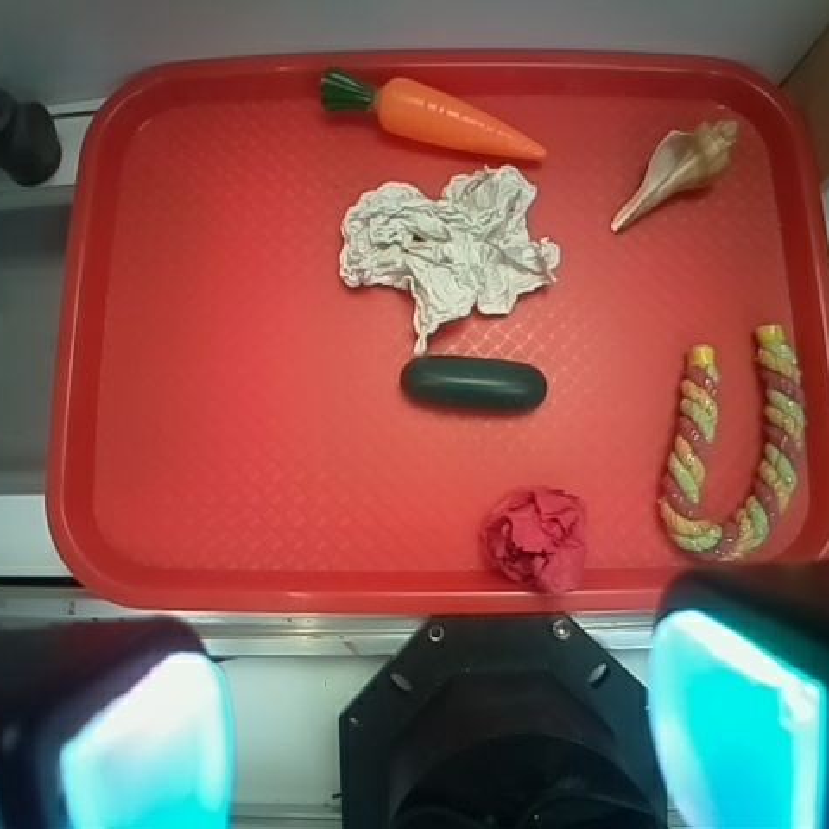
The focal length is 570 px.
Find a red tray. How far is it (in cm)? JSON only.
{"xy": [232, 432], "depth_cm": 28.9}
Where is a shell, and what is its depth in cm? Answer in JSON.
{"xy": [681, 168], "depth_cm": 29.5}
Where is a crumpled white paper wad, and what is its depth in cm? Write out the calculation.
Location: (448, 244)
Edges: (366, 286), (527, 210)
Apparent size = sqrt((527 - 366)^2 + (286 - 210)^2) = 178 px
Real size ≈ 9.1 cm
Distance from the camera = focal length * real size / apparent size = 570 * 9.1 / 178 = 29.1 cm
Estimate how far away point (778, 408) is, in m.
0.28
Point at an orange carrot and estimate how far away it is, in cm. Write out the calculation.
Location: (439, 116)
Edges: (322, 81), (545, 155)
Apparent size = sqrt((545 - 322)^2 + (155 - 81)^2) = 235 px
Real size ≈ 12.7 cm
Distance from the camera = focal length * real size / apparent size = 570 * 12.7 / 235 = 30.8 cm
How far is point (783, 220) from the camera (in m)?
0.31
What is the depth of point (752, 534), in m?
0.28
